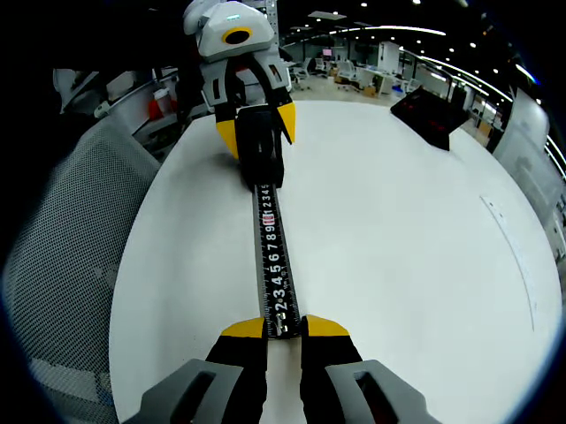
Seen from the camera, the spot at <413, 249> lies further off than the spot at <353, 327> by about 3.3 cm.
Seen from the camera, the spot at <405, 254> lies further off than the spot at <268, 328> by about 3.8 cm.
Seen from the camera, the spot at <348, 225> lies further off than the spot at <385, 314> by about 5.1 cm.
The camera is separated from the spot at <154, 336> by 10.8 cm.
